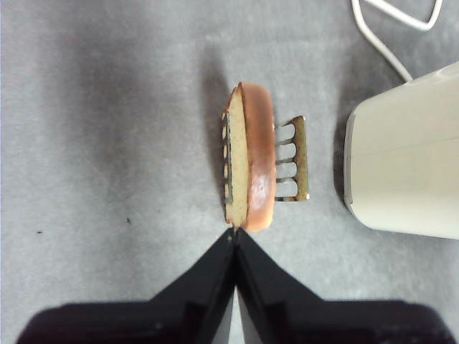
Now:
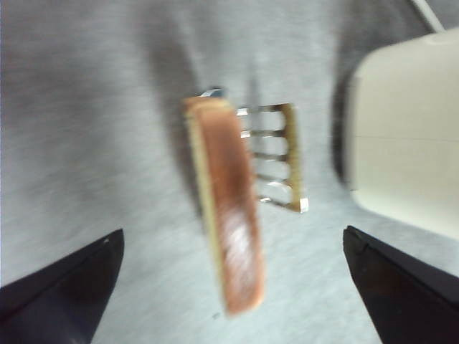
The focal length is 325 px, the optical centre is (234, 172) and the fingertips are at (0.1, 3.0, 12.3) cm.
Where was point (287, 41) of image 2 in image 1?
[301, 85]
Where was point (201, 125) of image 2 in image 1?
[242, 89]
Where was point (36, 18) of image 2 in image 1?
[130, 44]
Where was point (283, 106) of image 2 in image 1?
[295, 119]
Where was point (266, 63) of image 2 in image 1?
[284, 98]
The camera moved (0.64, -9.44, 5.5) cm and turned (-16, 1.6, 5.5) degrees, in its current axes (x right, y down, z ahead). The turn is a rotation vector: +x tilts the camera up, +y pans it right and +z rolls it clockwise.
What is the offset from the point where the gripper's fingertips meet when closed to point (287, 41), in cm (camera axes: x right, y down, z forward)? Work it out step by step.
Match in image 1: (301, 85)
Lens distortion: small
Corrected for the turn = (301, 85) rotated by (16, -1.6, -5.5) degrees = (285, -29)
Shift in y = -29 - 41 = -70 px
Pixels from centre = -29 - 172 = -201 px
Depth = (focal length * move down - pixels from centre * move ahead) / shift = (325 * (-9.44) - (-201) * 5.5) / (-70) = (-3068 - (-1105.5)) / (-70) = -1962.5 / (-70) = 28.0 cm
Right of the camera = (x - centre x) * depth / focal length = (287 - 234) * 28.0 / 325 = 4.6 cm
Down from the camera = (y - centre y) * depth / focal length = (41 - 172) * 28.0 / 325 = -11.3 cm
Offset = (right, down, depth) - fingertips = (4.6, -11.3, 28.0) - (0.1, 3.0, 12.3) = (4.5, -14.3, 15.7) cm
Between the fingers? no
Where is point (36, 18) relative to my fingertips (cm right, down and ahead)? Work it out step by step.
Match in image 1: (130, 44)
Lens distortion: small
Corrected for the turn = (130, 44) rotated by (16, -1.6, -5.5) degrees = (83, -65)
Shift in y = -65 - 18 = -83 px
Pixels from centre = -65 - 172 = -237 px
Depth = (focal length * move down - pixels from centre * move ahead) / shift = (325 * (-9.44) - (-237) * 5.5) / (-83) = (-3068 - (-1303.5)) / (-83) = -1764.5 / (-83) = 21.3 cm
Right of the camera = (x - centre x) * depth / focal length = (36 - 234) * 21.3 / 325 = -13.0 cm
Down from the camera = (y - centre y) * depth / focal length = (18 - 172) * 21.3 / 325 = -10.1 cm
Offset = (right, down, depth) - fingertips = (-13.0, -10.1, 21.3) - (0.1, 3.0, 12.3) = (-13.1, -13.1, 9.0) cm
Between the fingers? no
